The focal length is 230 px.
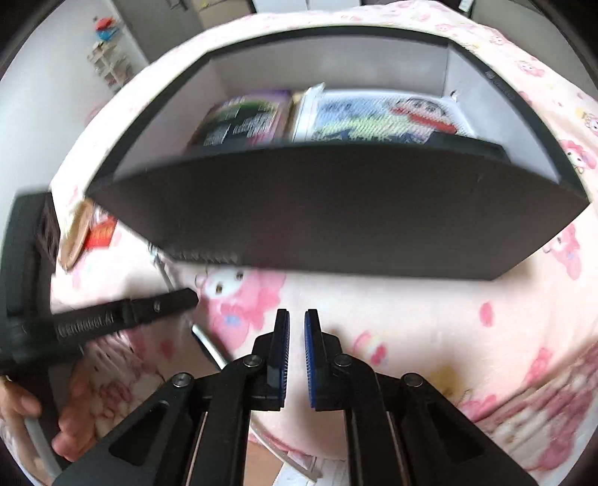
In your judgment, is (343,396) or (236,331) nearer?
(343,396)

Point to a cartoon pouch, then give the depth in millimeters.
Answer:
(385, 116), 157 millimeters

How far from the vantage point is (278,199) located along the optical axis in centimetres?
8.4

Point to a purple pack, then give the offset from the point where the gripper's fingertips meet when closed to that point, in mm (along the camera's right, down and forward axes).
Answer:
(243, 120), offset (-51, -164, 57)

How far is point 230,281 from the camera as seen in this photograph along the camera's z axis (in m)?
0.161

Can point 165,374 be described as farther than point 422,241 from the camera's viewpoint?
Yes

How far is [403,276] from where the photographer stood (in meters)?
0.131

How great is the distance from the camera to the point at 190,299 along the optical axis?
5.75 inches

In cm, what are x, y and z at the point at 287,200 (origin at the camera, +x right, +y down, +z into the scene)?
(-0.3, -2.0, 8.4)

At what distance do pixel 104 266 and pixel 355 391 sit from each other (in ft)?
0.932

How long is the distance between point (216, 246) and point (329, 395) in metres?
0.104

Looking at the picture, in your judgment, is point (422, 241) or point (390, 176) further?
point (422, 241)

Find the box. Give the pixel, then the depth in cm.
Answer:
(336, 209), 8.4 cm

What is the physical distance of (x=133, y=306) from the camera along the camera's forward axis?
0.349ft

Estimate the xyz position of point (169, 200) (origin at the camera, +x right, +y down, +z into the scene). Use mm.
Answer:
(-59, -26, 94)

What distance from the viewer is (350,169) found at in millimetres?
64

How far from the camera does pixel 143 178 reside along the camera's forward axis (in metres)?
0.081

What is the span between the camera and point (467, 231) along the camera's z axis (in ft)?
0.256

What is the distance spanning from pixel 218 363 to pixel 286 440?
7.0 cm
